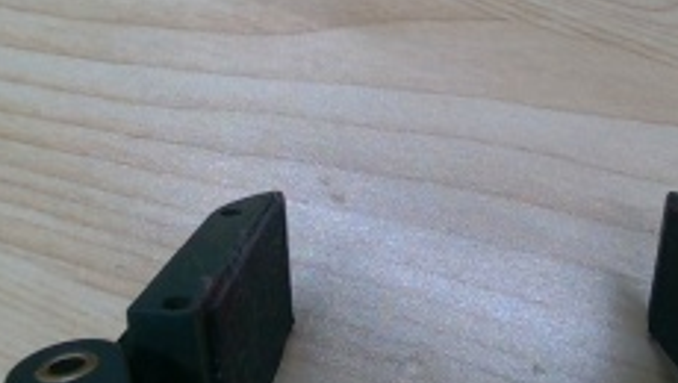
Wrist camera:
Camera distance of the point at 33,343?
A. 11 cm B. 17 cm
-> A
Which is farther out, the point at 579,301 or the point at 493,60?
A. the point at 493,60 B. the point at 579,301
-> A
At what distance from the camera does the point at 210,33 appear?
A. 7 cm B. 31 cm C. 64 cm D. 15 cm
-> D
